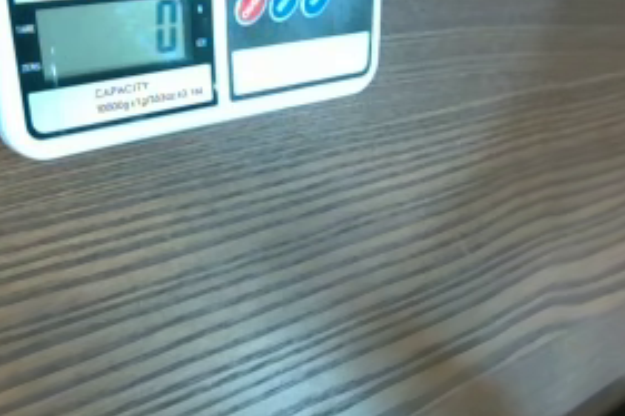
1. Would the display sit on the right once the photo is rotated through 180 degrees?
yes
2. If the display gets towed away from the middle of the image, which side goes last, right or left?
right
